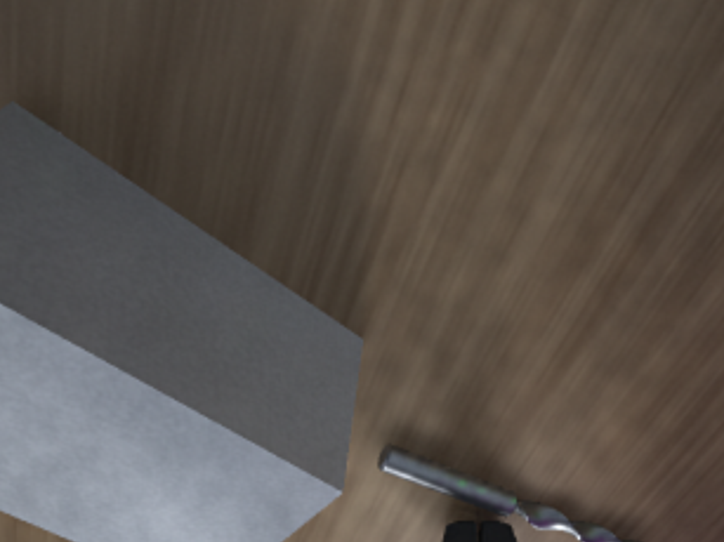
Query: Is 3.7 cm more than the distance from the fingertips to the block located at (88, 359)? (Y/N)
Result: N.
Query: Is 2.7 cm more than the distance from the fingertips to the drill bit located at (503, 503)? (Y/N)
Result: Y.
